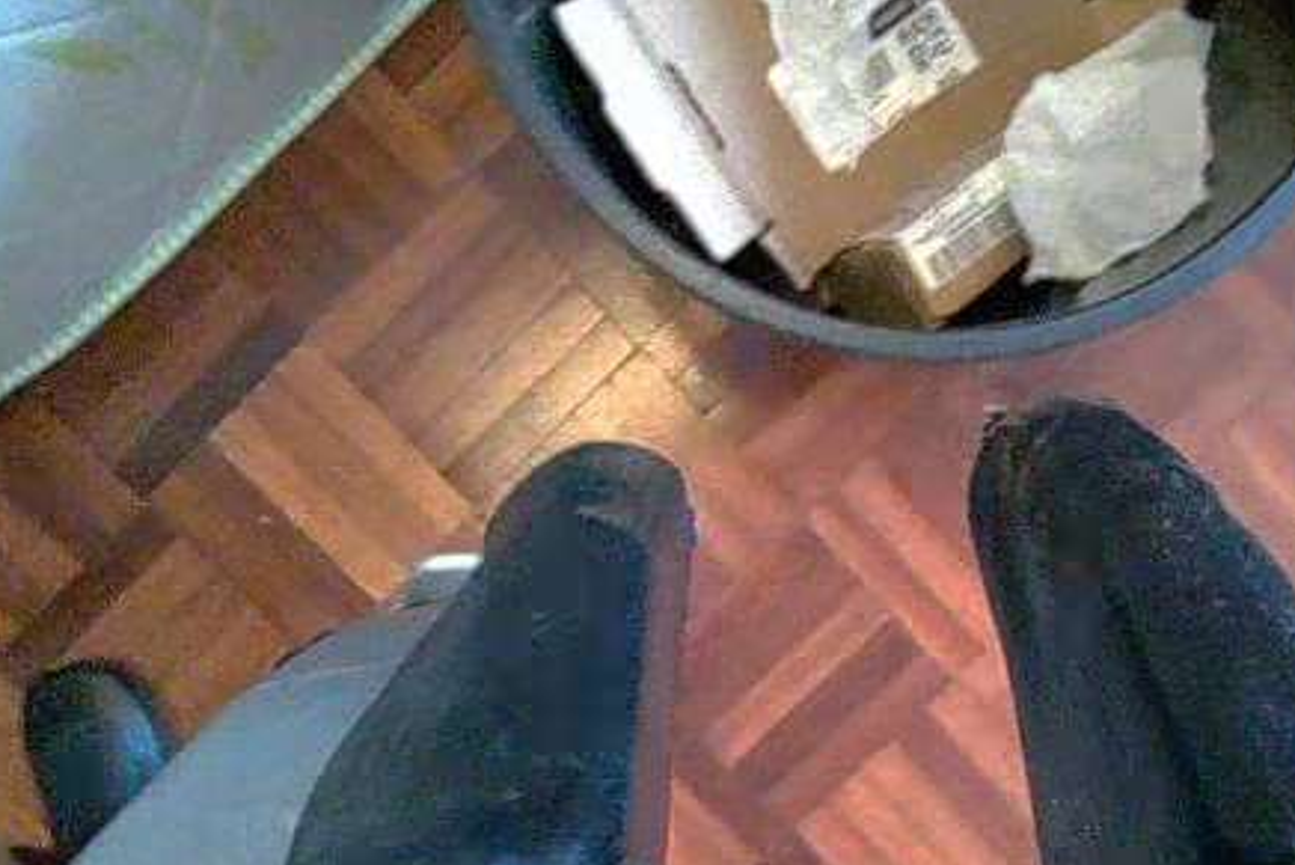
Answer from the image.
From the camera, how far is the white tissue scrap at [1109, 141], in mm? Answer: 435 mm.
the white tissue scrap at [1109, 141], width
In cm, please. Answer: 7.4 cm.
